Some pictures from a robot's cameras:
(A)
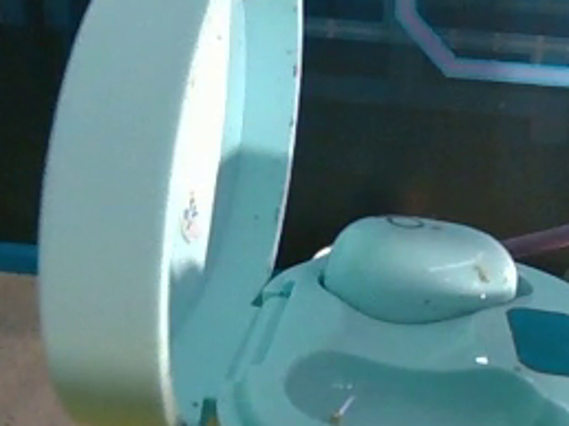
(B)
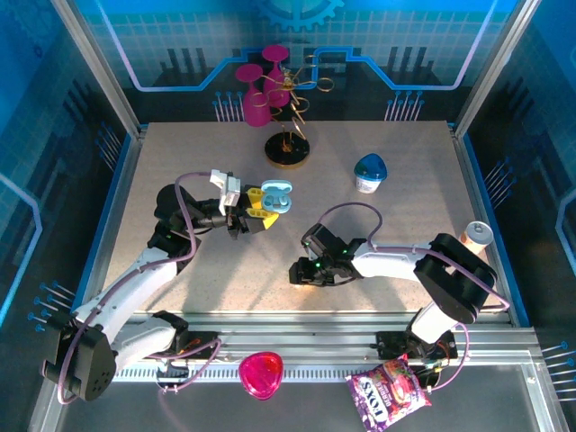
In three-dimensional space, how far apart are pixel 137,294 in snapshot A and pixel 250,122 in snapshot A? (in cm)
About 4.1 centimeters

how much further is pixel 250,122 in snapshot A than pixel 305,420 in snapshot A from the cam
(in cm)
About 3.3 centimeters

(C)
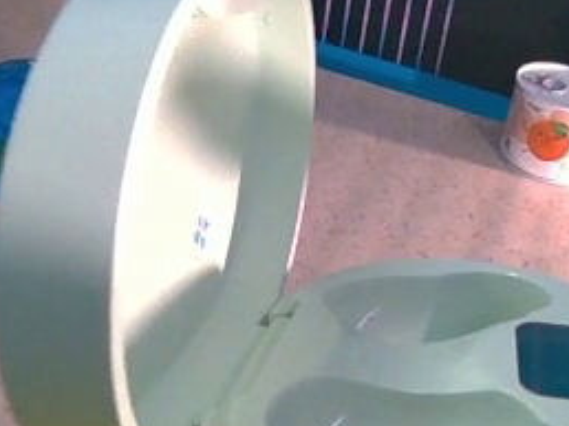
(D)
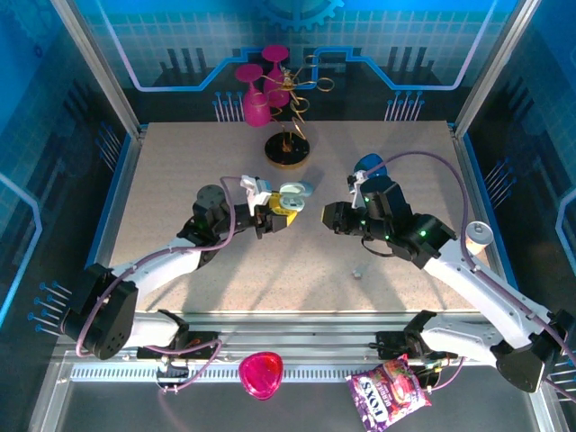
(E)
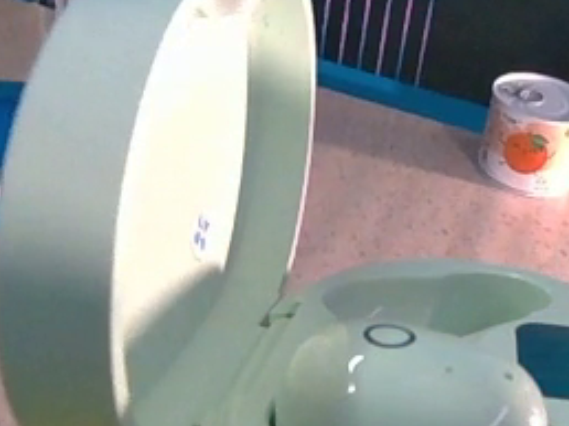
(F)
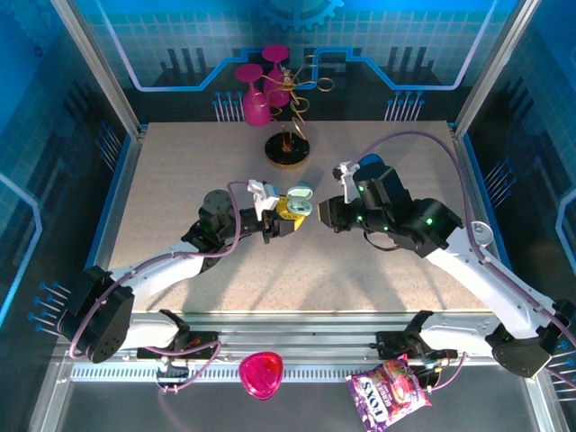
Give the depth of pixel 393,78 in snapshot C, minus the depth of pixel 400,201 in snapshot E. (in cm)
17.4 centimeters

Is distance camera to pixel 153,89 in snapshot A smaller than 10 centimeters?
Yep

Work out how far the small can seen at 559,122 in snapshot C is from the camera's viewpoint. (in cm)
About 57.6 centimeters

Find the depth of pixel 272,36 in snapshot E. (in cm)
About 9.2 centimeters

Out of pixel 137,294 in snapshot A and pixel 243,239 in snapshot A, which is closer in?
Pixel 137,294 in snapshot A

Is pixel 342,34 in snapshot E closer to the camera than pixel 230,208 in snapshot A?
Nope

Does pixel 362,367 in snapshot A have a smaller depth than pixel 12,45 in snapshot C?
Yep

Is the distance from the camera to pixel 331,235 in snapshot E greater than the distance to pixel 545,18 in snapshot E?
Nope

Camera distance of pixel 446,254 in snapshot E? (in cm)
About 53.5 centimeters

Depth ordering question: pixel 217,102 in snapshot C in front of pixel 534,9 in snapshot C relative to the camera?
Yep

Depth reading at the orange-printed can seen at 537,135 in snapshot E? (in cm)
About 57.0 centimeters

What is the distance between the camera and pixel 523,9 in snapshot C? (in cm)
About 68.7 centimeters

